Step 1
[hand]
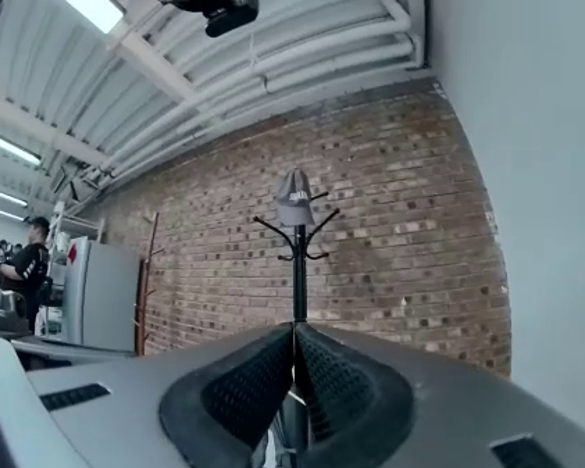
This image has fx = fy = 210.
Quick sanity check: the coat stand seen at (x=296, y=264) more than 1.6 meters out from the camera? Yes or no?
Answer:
no
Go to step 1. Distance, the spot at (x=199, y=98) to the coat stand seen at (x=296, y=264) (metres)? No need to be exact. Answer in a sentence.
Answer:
Going straight from the spot at (x=199, y=98) to the coat stand seen at (x=296, y=264) covers 1.4 meters.
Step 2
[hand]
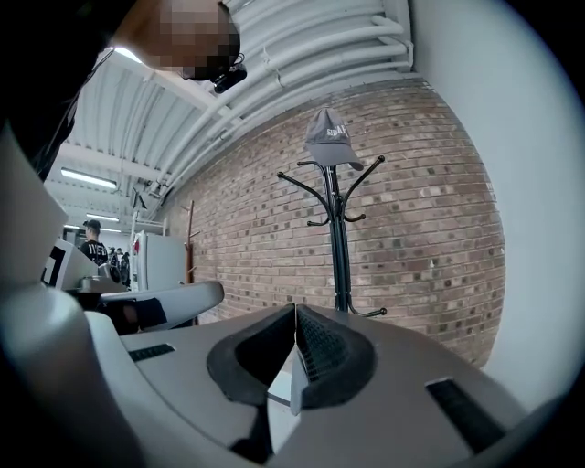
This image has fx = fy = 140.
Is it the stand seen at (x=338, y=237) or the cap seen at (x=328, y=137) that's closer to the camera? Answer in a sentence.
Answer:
Looking at the stand seen at (x=338, y=237) and the cap seen at (x=328, y=137), what sits nearer the lens is the cap.
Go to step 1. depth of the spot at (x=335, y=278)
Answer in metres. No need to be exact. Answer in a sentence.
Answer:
From where the picture was taken, the spot at (x=335, y=278) is about 1.1 meters away.
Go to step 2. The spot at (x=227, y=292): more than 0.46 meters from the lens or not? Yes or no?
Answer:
yes
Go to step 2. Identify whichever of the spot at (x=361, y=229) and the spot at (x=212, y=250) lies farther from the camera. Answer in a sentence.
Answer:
Between the spot at (x=361, y=229) and the spot at (x=212, y=250), the more distant from the lens is the spot at (x=212, y=250).
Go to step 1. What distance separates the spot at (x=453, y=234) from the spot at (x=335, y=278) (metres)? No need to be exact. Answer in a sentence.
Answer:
The actual distance between the spot at (x=453, y=234) and the spot at (x=335, y=278) is close to 0.7 meters.
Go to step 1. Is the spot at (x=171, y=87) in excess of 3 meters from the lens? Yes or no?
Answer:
no
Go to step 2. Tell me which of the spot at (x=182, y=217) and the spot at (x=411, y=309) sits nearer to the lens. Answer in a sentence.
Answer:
Comparing the spot at (x=182, y=217) with the spot at (x=411, y=309), the nearer to the camera is the spot at (x=411, y=309).
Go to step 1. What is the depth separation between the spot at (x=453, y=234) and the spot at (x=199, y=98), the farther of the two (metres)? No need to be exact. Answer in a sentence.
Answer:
The distance from the camera to the spot at (x=199, y=98) minus the distance to the spot at (x=453, y=234) comes out to 0.4 meters.
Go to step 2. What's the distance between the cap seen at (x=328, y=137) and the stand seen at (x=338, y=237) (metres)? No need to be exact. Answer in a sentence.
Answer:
The straight-line distance between the cap seen at (x=328, y=137) and the stand seen at (x=338, y=237) is 0.3 meters.
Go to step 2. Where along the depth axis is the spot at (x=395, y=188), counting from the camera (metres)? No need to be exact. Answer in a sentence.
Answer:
The spot at (x=395, y=188) appears at a camera distance of 0.6 meters.
